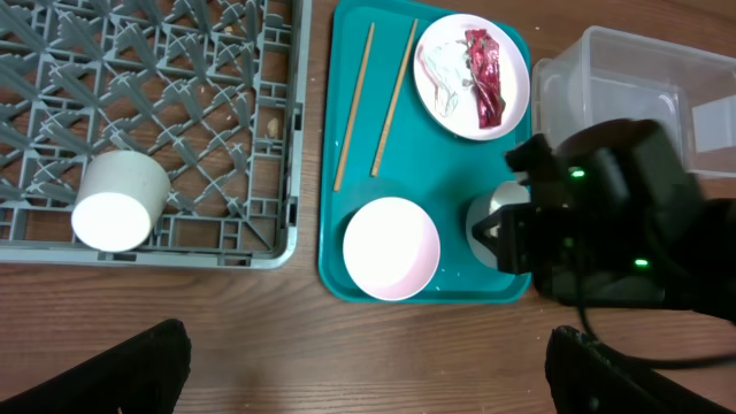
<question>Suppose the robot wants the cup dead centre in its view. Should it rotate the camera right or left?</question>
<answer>left</answer>
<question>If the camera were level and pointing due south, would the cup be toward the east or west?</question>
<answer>east</answer>
